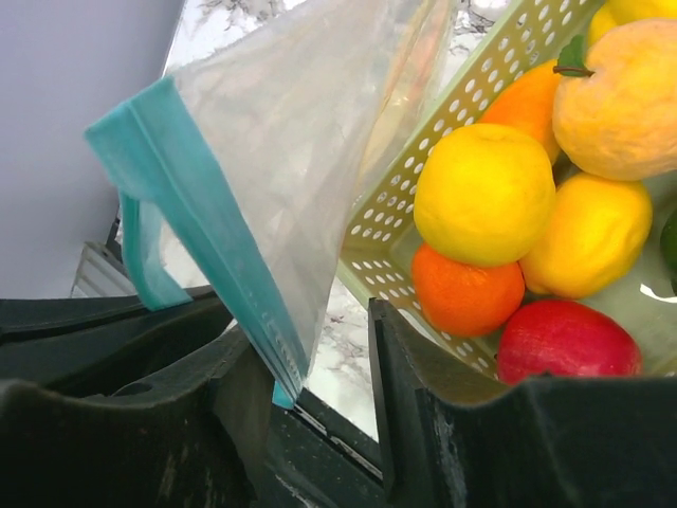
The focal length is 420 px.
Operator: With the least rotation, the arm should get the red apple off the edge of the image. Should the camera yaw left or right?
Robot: Left.
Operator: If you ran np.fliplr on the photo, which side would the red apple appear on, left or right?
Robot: Left.
